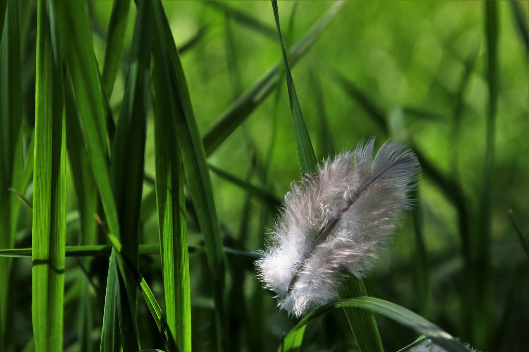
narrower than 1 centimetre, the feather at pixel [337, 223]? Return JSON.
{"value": false}
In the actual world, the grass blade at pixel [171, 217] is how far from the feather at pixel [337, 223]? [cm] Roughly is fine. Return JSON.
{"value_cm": 4}
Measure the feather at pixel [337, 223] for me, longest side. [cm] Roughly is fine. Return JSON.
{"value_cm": 5}
